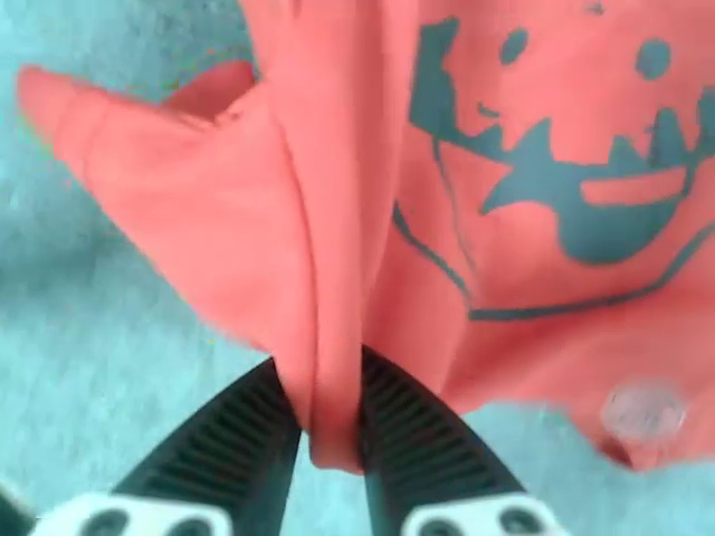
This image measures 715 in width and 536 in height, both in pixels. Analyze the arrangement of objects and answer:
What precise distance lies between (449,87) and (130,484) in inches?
5.02

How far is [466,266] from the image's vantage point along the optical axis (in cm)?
17.3

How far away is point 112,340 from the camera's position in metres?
0.198

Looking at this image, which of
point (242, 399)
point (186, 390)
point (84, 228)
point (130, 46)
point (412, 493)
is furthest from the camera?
point (186, 390)

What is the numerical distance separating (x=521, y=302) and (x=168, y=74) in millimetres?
140

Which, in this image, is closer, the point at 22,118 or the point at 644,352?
the point at 22,118

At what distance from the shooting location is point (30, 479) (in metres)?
0.227

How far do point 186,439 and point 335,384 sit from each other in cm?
3.4

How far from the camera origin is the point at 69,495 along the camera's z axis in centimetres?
23.1

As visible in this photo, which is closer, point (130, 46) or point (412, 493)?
point (412, 493)

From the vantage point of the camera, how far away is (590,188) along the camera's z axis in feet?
0.542

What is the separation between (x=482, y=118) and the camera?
155 mm

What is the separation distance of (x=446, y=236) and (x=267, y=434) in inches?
3.72

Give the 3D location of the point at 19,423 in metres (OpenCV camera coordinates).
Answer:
(-0.148, 0.066, 0.214)

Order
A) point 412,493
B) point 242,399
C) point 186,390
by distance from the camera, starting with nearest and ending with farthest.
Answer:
point 412,493 < point 242,399 < point 186,390

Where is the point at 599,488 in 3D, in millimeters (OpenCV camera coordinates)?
(106, 101, 232)

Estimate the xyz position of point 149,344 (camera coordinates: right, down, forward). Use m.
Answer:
(-0.086, 0.030, 0.198)

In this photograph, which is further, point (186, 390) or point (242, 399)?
point (186, 390)

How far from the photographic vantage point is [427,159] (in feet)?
0.515

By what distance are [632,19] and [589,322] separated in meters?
0.099

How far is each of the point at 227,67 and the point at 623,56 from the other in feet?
0.391

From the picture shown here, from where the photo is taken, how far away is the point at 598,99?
154 mm

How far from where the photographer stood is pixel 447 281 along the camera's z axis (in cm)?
17.4
